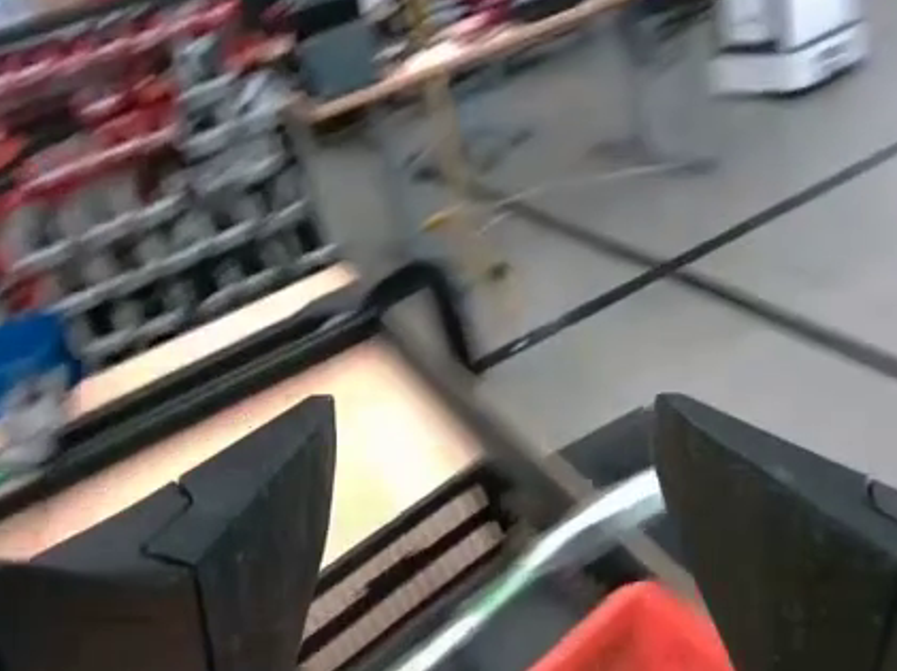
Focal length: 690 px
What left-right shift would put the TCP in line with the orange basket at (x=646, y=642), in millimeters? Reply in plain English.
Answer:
I'd say 74 millimeters to the right.
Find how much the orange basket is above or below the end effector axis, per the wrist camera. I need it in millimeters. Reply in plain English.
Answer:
158 millimeters down.
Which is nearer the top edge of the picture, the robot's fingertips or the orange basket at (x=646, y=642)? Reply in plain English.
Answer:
The robot's fingertips are nearer the top of the picture than the orange basket at (x=646, y=642).
